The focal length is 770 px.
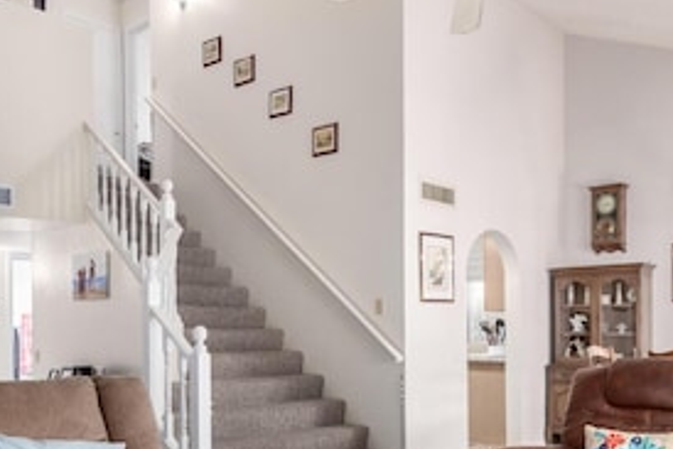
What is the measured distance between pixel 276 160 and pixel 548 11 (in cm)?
276

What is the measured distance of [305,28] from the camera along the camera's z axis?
21.9ft

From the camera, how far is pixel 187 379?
459cm

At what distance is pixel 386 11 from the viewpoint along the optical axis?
5998 mm

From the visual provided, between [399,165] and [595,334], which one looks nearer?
[399,165]

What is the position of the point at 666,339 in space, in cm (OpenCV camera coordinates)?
(302, 105, 678)

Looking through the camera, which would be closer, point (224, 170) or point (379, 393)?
point (379, 393)

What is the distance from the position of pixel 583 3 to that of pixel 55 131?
4329mm

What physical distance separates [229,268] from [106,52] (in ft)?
12.8

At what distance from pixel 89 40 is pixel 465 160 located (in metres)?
3.32

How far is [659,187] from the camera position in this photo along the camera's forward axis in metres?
6.94

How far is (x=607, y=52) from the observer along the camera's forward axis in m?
7.40

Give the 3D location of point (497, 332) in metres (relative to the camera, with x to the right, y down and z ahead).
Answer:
(1.88, 1.26, 8.76)

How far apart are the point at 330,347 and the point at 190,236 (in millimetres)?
2002

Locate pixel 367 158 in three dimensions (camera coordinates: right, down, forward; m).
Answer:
(0.25, -0.49, 6.04)

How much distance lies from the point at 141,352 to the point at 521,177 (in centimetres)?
374

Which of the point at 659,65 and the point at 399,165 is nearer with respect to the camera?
the point at 399,165

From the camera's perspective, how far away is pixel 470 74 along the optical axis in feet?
21.4

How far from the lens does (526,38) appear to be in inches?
285

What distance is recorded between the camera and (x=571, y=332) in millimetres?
7128

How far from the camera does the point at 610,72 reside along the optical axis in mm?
7346
